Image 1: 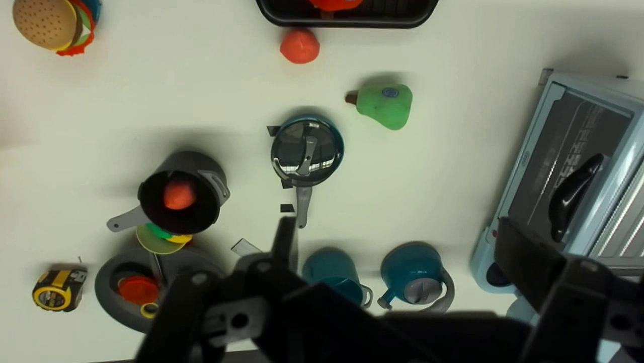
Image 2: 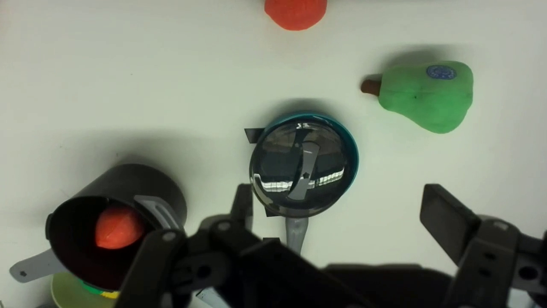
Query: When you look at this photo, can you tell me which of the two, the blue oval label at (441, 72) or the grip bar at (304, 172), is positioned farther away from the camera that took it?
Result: the grip bar
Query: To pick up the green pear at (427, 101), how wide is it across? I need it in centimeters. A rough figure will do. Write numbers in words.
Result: six centimetres
